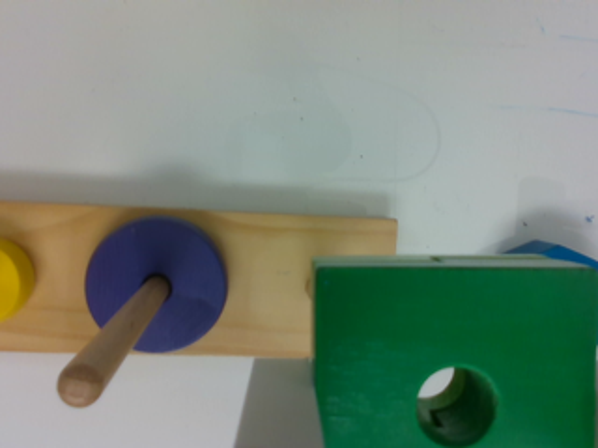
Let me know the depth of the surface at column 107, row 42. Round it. Approximately 0.34 m.
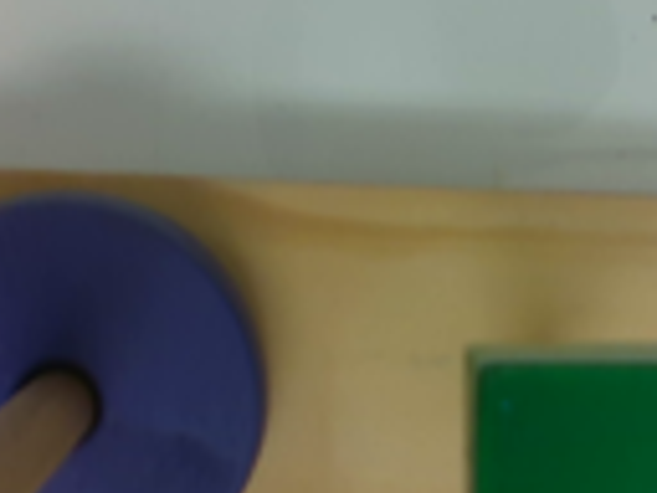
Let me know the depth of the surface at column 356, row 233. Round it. Approximately 0.31 m.
